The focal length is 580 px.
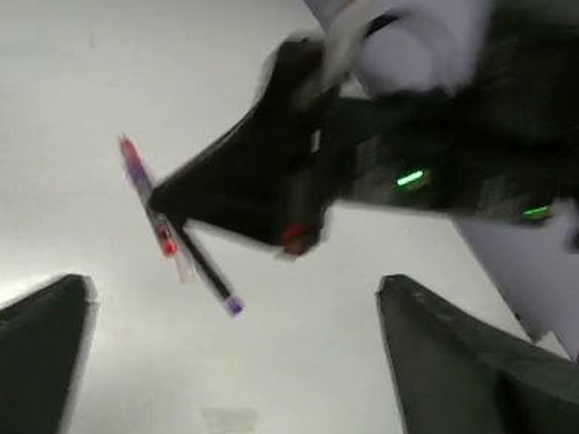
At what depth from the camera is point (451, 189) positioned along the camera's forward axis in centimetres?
26.8

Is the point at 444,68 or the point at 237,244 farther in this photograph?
the point at 444,68

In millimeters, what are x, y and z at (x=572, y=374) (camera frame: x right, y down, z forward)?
(40, 22, 84)

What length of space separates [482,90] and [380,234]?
0.477 metres

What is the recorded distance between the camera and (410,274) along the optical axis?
70.0 centimetres

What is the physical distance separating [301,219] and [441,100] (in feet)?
0.275

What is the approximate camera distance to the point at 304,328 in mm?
532

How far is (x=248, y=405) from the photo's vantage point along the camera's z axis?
44.6 cm

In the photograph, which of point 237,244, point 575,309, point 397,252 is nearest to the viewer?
point 237,244

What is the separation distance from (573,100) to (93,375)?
320 millimetres

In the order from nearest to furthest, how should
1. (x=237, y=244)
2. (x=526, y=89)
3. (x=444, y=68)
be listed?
(x=526, y=89) < (x=237, y=244) < (x=444, y=68)

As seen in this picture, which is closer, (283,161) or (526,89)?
(526,89)

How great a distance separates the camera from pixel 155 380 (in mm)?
404

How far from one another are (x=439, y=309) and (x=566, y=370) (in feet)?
0.103

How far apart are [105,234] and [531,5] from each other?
33.8cm

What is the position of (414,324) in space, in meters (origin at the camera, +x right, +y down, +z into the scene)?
(0.026, 0.022, 0.122)

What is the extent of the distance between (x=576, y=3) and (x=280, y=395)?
0.362 metres

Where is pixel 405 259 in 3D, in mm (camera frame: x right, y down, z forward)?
(140, 52, 709)

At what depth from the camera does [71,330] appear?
137mm

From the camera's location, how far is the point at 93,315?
398mm

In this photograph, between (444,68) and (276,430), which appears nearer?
(276,430)

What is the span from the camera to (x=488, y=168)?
0.855ft

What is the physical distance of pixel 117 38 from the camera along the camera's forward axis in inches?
22.52
